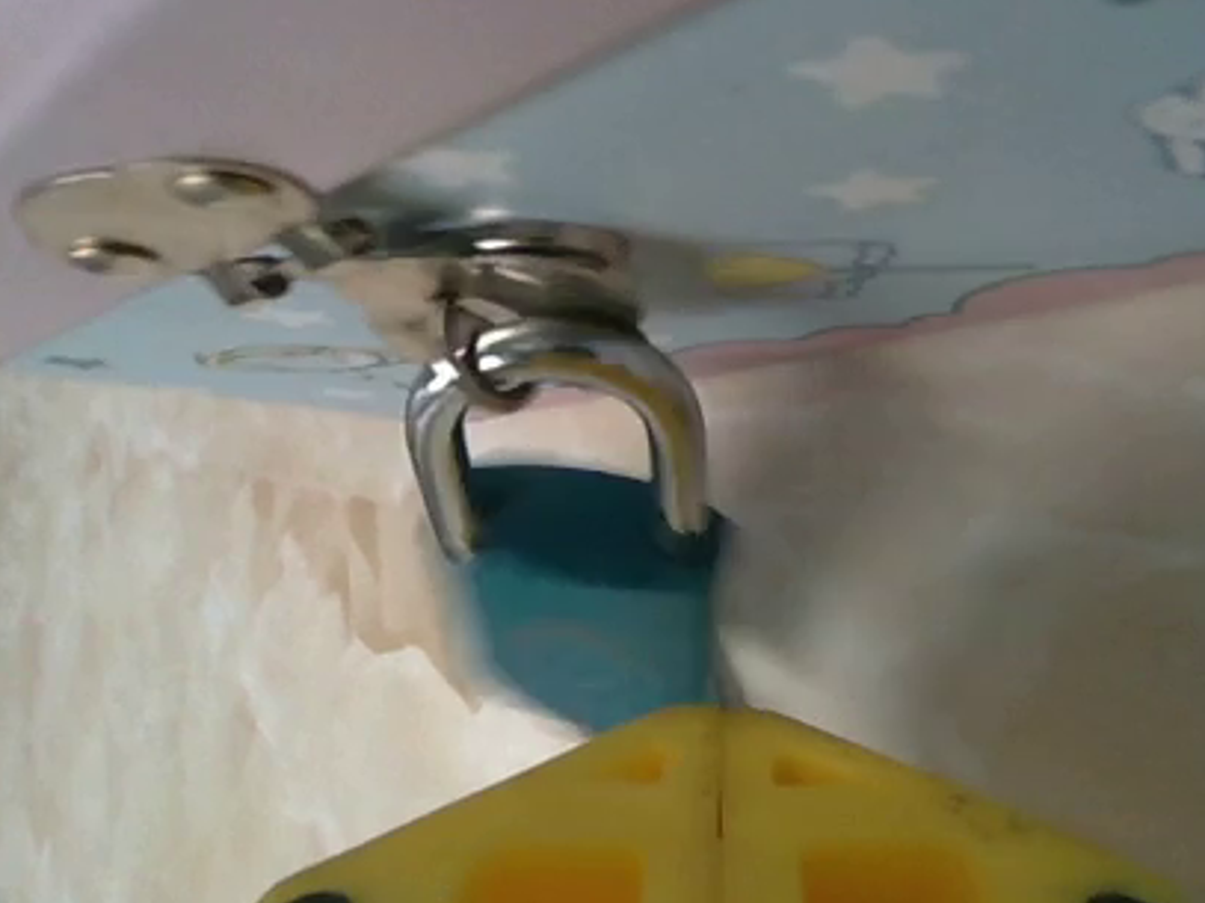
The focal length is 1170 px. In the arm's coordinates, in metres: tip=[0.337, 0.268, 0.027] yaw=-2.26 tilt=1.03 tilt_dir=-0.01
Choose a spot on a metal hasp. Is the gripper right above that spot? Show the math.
Metal hasp: at (531, 353)
Where the gripper would land: (855, 758)
Offset right in the picture ≈ 0.003 m
Offset up in the picture ≈ 0.030 m
Picture right, in the arm's axes = (cos(yaw), sin(yaw)) = (cos(-2.26), sin(-2.26)) = (-0.636, -0.772)
Picture up, in the arm's axes = (-sin(yaw), cos(yaw)) = (0.772, -0.636)
Move = offset right · picture right + offset up · picture up = 0.003 · (-0.636, -0.772) + 0.030 · (0.772, -0.636) = (0.021, -0.021) m
New position = tip + move = (0.337, 0.268) + (0.021, -0.021) = (0.358, 0.247) m
Length of the move = √(0.021² + (-0.021)²) = 0.030 m
Lined up (within 0.02 m)? 0.030 ≥ 0.02, so no
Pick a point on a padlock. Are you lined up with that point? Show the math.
Padlock: at (584, 566)
Where the gripper would land: (855, 758)
Offset right in the picture ≈ -0.013 m
Offset up in the picture ≈ 0.017 m
Picture right, in the arm's axes = (cos(yaw), sin(yaw)) = (cos(-2.26), sin(-2.26)) = (-0.636, -0.772)
Picture up, in the arm's axes = (-sin(yaw), cos(yaw)) = (0.772, -0.636)
Move = offset right · picture right + offset up · picture up = -0.013 · (-0.636, -0.772) + 0.017 · (0.772, -0.636) = (0.021, -0.001) m
New position = tip + move = (0.337, 0.268) + (0.021, -0.001) = (0.358, 0.267) m
Length of the move = √(0.021² + (-0.001)²) = 0.021 m
Lined up (within 0.02 m)? 0.021 ≥ 0.02, so no
